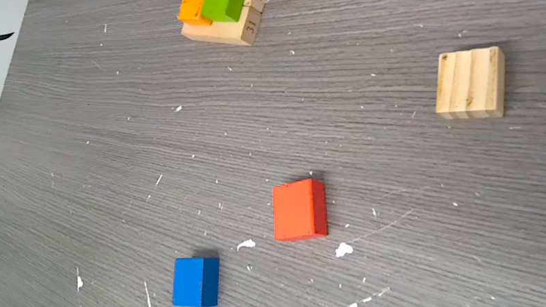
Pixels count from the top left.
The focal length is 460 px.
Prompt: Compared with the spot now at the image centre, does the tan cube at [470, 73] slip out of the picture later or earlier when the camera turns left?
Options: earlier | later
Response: earlier

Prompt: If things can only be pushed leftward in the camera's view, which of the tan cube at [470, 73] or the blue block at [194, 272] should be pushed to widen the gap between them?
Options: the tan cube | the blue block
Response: the blue block

